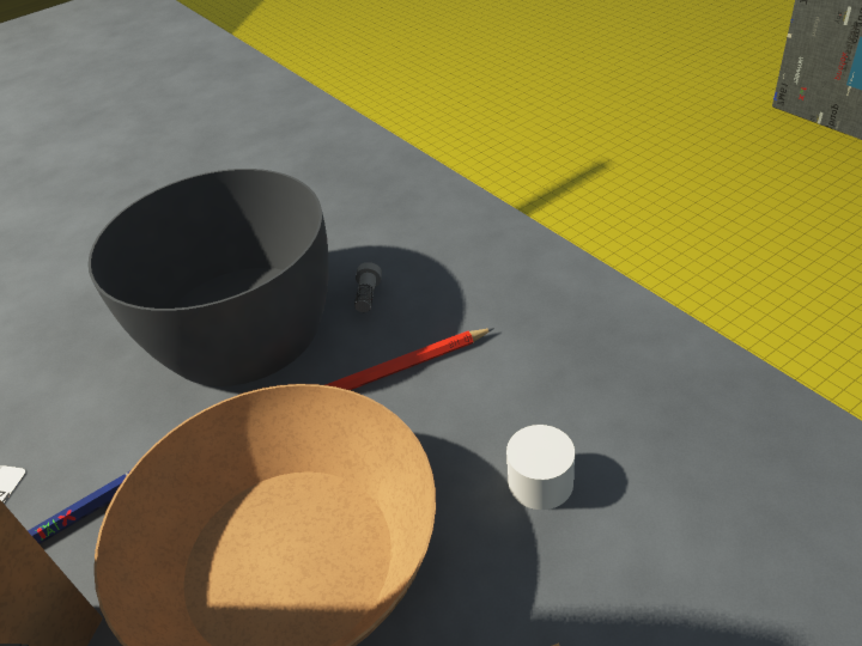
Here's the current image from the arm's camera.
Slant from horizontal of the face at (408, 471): 60°
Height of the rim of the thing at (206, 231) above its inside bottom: 6.4 centimeters
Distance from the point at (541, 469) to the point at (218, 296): 23.8 centimeters
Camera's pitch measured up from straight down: 47°
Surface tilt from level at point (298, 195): 88°
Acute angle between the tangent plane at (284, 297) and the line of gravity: 4°
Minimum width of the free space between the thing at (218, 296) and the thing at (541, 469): 13.0 centimeters
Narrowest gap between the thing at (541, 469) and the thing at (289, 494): 3.8 centimeters
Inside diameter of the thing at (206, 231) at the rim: 12.1 centimeters
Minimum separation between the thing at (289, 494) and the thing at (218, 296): 3.4 centimeters
